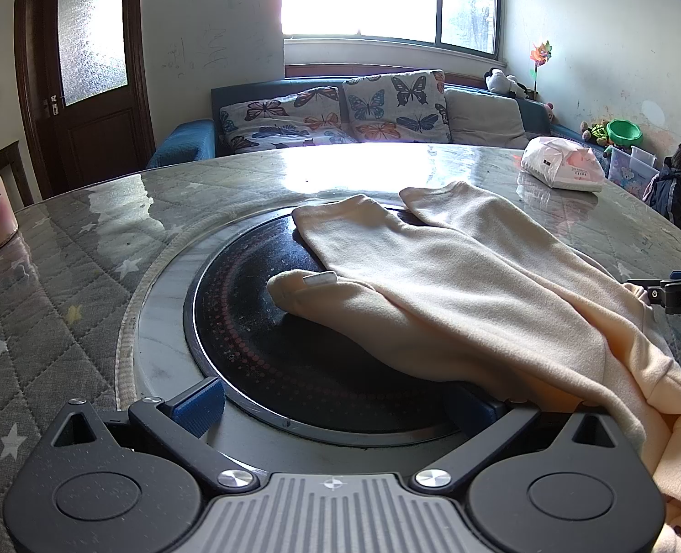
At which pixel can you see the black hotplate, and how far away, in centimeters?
(259, 333), 18.3 centimeters

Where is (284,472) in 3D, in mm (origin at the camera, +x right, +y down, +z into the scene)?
(-22, 78, 118)

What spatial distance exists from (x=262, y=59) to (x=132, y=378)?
189.4cm

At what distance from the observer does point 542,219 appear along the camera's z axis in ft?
1.023

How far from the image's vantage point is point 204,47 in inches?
55.16

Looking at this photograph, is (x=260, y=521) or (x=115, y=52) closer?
(x=260, y=521)

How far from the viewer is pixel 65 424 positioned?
0.064m

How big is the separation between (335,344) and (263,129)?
154.4cm

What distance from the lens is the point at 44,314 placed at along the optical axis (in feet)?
0.602

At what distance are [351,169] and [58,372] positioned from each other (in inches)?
14.34

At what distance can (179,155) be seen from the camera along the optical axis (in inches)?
39.61

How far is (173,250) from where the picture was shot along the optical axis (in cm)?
25.2

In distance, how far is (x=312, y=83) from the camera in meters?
1.583

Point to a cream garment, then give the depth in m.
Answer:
[469, 293], 0.174 m

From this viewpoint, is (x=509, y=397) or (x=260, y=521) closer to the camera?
(x=260, y=521)

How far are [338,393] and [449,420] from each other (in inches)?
2.09

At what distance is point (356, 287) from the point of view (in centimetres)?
17.0

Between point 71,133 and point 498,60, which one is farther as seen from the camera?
point 498,60

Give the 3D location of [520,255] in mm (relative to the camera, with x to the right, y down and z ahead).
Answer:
(140, -18, 237)
